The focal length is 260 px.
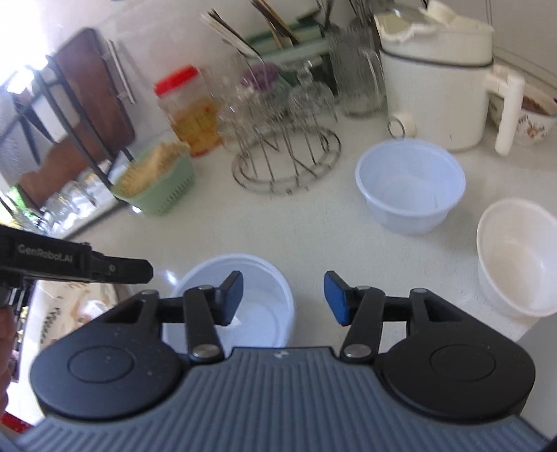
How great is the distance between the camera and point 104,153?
0.422 meters

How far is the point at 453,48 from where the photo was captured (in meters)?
0.192

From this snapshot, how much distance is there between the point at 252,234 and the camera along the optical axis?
302mm

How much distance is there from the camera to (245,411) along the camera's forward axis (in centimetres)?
3.7

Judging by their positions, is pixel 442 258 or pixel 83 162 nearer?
pixel 442 258

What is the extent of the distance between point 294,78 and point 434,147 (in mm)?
212

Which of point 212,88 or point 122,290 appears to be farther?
point 212,88

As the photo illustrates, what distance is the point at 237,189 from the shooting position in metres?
0.368

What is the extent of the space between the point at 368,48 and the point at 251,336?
40.1 cm

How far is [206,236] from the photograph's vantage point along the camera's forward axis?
32.0 cm

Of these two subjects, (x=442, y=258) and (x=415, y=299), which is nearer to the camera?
(x=415, y=299)

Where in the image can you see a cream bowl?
(519, 257)

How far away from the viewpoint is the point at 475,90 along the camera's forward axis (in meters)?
0.221

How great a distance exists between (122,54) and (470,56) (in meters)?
0.588

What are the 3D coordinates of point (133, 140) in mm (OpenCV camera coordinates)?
(-299, -146, 443)

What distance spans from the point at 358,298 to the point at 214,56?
1.710ft

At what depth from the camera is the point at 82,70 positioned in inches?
13.24

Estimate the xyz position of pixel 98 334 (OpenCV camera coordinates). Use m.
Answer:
(-0.050, 0.033, 0.051)
